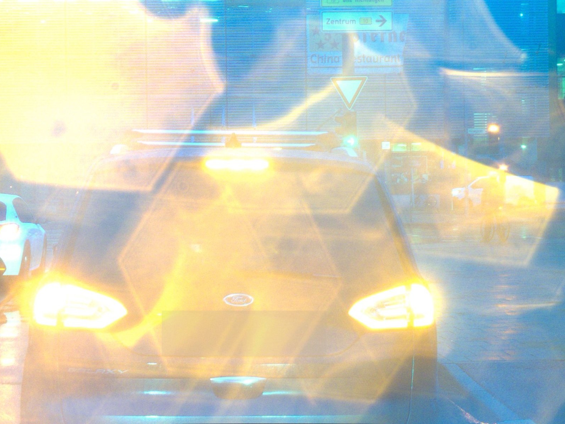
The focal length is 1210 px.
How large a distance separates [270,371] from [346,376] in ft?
0.97

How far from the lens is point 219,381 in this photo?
15.4 ft

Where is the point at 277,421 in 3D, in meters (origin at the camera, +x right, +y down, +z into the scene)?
(-0.02, 0.80, 4.66)

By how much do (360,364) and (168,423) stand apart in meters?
0.78

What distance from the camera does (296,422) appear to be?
4.68 metres

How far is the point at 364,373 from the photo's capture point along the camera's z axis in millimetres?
4787

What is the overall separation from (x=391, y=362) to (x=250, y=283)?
632 millimetres

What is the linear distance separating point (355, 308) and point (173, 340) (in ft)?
2.37

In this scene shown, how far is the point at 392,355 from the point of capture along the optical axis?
4.79m

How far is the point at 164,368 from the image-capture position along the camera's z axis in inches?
182

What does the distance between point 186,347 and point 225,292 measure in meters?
0.26

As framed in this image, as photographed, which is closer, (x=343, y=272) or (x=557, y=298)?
(x=343, y=272)

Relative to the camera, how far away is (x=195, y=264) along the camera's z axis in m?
4.69

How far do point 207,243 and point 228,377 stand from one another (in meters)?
0.52

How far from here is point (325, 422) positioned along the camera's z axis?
15.5 ft

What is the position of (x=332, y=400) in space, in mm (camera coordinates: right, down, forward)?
(193, 722, 4686)

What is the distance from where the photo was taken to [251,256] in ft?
15.5

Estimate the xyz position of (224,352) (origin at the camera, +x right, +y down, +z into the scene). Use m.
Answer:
(-0.23, 0.54, 4.68)

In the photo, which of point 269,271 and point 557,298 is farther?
point 557,298

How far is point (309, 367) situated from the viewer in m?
4.72
